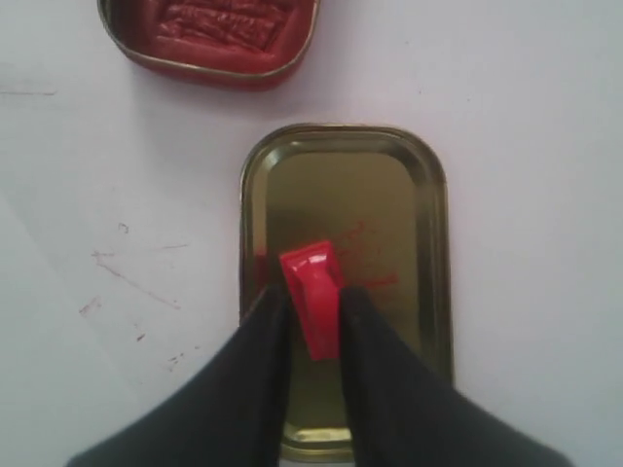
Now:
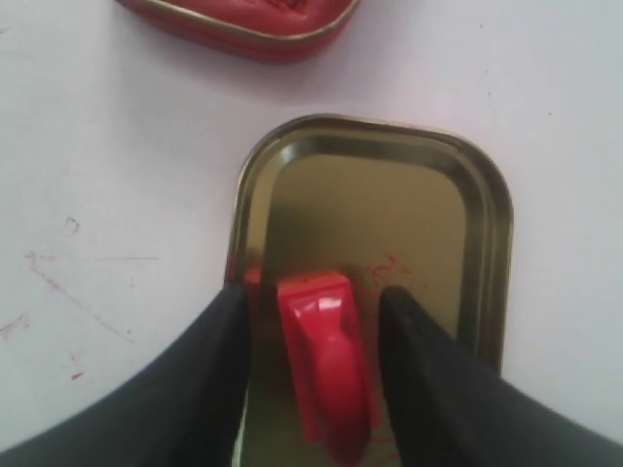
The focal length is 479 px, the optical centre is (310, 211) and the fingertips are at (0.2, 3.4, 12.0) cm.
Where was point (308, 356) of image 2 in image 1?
[304, 294]
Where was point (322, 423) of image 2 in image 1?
[319, 337]
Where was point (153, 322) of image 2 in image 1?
[191, 292]
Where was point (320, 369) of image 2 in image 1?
[313, 300]
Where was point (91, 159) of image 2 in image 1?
[129, 178]
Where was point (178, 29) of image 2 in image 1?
[181, 76]
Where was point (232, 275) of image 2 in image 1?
[245, 253]
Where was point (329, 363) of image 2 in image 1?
[319, 295]
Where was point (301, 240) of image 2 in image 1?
[291, 220]
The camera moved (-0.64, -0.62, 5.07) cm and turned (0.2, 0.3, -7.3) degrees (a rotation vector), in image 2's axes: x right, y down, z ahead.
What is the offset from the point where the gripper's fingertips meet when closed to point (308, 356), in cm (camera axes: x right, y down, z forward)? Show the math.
In image 1: (304, 294)
Lens distortion: small
Corrected for the turn = (304, 294) rotated by (-0.2, -0.3, 7.3) degrees = (291, 294)
Disparity in y = 294 - 356 = -62 px
Pixels from centre = 294 - 211 = 83 px
Depth = (focal length * move down - pixels from centre * move ahead) / disparity = (479 * (-0.62) - 83 * 5.07) / (-62) = (-296.98 - 420.81) / (-62) = -717.79 / (-62) = 11.6 cm
Right of the camera = (x - centre x) * depth / focal length = (308 - 310) * 11.6 / 479 = 0.0 cm
Down from the camera = (y - centre y) * depth / focal length = (356 - 211) * 11.6 / 479 = 3.5 cm
From the fingertips = (right, down, depth) - fingertips = (0.0, 3.5, 11.6) - (0.2, 3.4, 12.0) = (-0.2, 0.1, -0.4) cm
Between the fingers? yes
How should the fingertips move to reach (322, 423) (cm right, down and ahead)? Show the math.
In image 1: (319, 337)
Lens distortion: small
Corrected for the turn = (319, 337) rotated by (-0.2, -0.3, 7.3) degrees = (300, 339)
Disparity in y = 339 - 423 = -84 px
Pixels from centre = 339 - 211 = 128 px
Depth = (focal length * move down - pixels from centre * move ahead) / disparity = (479 * (-0.62) - 128 * 5.07) / (-84) = (-296.98 - 648.96) / (-84) = -945.94 / (-84) = 11.3 cm
Right of the camera = (x - centre x) * depth / focal length = (322 - 310) * 11.3 / 479 = 0.3 cm
Down from the camera = (y - centre y) * depth / focal length = (423 - 211) * 11.3 / 479 = 5.0 cm
From the fingertips = (right, down, depth) - fingertips = (0.3, 5.0, 11.3) - (0.2, 3.4, 12.0) = (0.1, 1.6, -0.7) cm
Between the fingers? maybe
